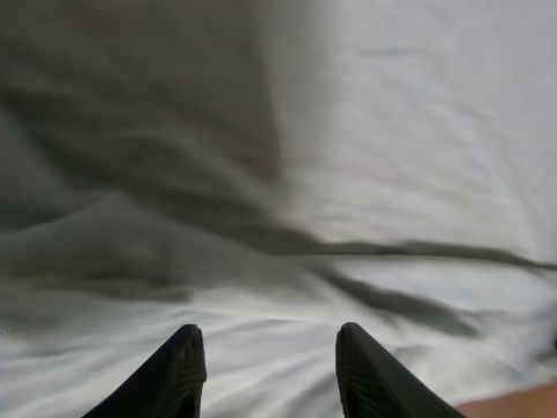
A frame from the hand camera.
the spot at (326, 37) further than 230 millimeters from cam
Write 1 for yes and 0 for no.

0

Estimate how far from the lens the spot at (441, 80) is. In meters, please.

0.158 meters.

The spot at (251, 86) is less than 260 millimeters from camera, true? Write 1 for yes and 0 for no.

1

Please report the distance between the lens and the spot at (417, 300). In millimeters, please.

198 millimeters.

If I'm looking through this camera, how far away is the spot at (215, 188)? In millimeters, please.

113 millimeters.

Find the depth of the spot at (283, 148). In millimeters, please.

123 millimeters.

